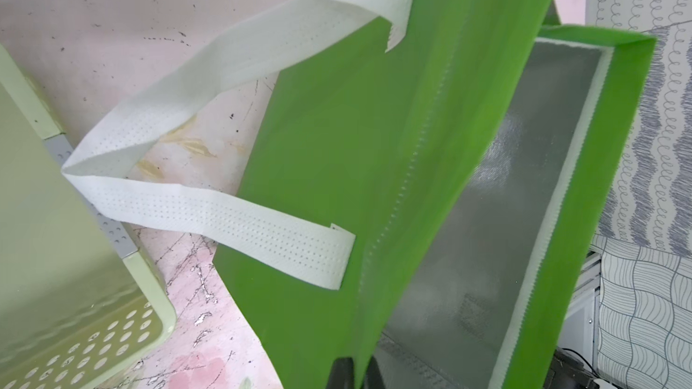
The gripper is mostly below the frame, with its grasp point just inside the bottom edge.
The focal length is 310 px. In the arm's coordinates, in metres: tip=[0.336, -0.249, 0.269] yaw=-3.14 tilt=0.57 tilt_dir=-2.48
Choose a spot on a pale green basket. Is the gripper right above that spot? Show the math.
Pale green basket: at (39, 303)
Going straight down, the gripper lands at: (306, 310)
Gap right in the image ≈ -0.159 m
Gap up in the image ≈ -0.051 m (measured in the arm's xy plane; from this camera angle, the point appears above the landing spot)
Image right, in the arm's axes = (cos(yaw), sin(yaw)) = (cos(-3.14), sin(-3.14)) = (-1.000, -0.002)
Image up, in the arm's axes = (-sin(yaw), cos(yaw)) = (0.002, -1.000)
Move = gap right × image right + gap up × image up = -0.159 × (-1.000, -0.002) + (-0.051) × (0.002, -1.000) = (0.159, 0.051) m
Target = tip + move = (0.336, -0.249) + (0.159, 0.051) = (0.495, -0.198) m
Length of the move = √(0.159² + 0.051²) = 0.167 m
Lined up (within 0.02 m)? 0.167 ≥ 0.02, so no
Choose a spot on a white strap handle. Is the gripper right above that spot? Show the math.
White strap handle: at (363, 2)
Going straight down, the gripper lands at: (306, 310)
Gap right in the image ≈ 0.027 m
Gap up in the image ≈ 0.121 m
Image right, in the arm's axes = (cos(yaw), sin(yaw)) = (cos(-3.14), sin(-3.14)) = (-1.000, -0.002)
Image up, in the arm's axes = (-sin(yaw), cos(yaw)) = (0.002, -1.000)
Move = gap right × image right + gap up × image up = 0.027 × (-1.000, -0.002) + 0.121 × (0.002, -1.000) = (-0.027, -0.121) m
Target = tip + move = (0.336, -0.249) + (-0.027, -0.121) = (0.309, -0.370) m
Length of the move = √((-0.027)² + (-0.121)²) = 0.124 m
Lined up (within 0.02 m)? 0.124 ≥ 0.02, so no
